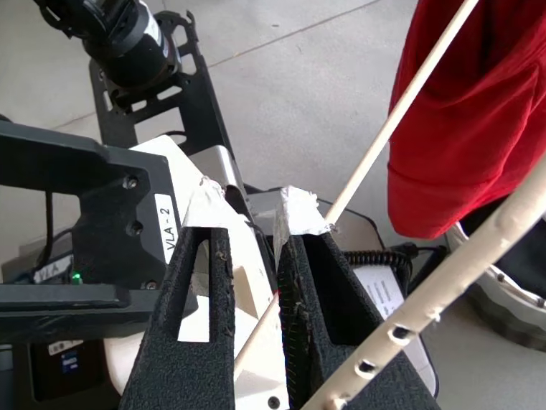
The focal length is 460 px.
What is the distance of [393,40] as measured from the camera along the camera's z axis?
3.639 feet

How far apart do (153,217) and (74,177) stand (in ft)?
0.152

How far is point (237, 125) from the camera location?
43.16 inches

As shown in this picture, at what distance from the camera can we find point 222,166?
1.645 ft

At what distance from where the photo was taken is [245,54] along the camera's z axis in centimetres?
116.2

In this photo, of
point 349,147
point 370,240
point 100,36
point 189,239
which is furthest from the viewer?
point 349,147

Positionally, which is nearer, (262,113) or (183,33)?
(183,33)

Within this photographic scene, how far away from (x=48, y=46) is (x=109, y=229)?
1.363m

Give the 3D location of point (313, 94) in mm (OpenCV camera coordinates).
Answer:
(88, -249, 1078)

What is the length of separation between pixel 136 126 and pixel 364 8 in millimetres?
787

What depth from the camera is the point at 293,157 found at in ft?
3.361

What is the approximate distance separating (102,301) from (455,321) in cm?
77.8

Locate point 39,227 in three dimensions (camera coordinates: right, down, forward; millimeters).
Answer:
(-581, 56, 1099)

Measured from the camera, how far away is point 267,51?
1152mm

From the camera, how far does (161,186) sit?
0.242m

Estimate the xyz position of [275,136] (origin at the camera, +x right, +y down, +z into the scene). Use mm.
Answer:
(2, -154, 1056)

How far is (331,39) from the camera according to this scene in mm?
1132

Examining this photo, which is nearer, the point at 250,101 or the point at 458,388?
the point at 458,388

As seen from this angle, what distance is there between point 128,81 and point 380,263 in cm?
40.4

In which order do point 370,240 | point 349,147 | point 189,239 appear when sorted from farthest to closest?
point 349,147
point 370,240
point 189,239

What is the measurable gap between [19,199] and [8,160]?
3.579 feet

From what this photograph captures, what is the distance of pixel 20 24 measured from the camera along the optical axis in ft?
4.617
